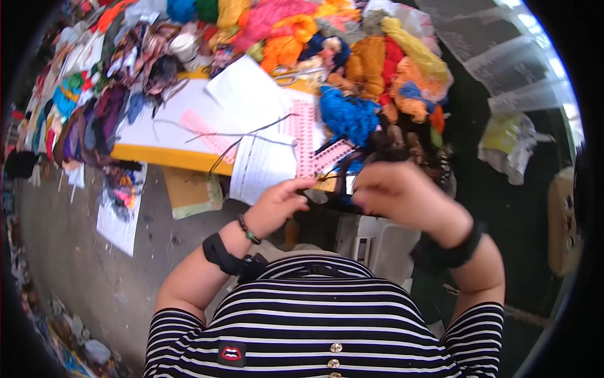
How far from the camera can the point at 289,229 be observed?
126.7 cm

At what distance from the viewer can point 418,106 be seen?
0.593m

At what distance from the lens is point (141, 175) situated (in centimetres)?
119.2

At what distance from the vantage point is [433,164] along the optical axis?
0.627 metres

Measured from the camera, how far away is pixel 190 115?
614mm

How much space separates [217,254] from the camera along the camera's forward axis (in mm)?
281

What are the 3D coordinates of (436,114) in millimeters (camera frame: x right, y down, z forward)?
(686, -370, 705)

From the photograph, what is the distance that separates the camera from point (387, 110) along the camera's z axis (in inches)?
26.97

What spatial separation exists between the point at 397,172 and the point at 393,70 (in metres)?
0.709

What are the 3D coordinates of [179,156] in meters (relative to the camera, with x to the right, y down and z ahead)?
(-0.437, -0.130, 0.626)

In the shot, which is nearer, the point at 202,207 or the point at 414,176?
the point at 414,176

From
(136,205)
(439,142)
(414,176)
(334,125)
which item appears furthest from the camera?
(136,205)

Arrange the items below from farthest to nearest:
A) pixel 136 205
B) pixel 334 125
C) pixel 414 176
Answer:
pixel 136 205 → pixel 334 125 → pixel 414 176

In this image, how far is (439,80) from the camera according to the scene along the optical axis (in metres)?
0.576

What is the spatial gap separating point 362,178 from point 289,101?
0.567m

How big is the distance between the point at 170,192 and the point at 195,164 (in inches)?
12.61

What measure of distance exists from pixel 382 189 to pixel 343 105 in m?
0.543

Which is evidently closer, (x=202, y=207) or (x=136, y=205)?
(x=202, y=207)

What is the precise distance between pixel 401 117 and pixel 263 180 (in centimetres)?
59.1

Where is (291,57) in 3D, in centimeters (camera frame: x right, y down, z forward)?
(-1.5, -53.2, 63.9)

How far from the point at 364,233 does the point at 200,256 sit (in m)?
0.655

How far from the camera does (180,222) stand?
118.7cm
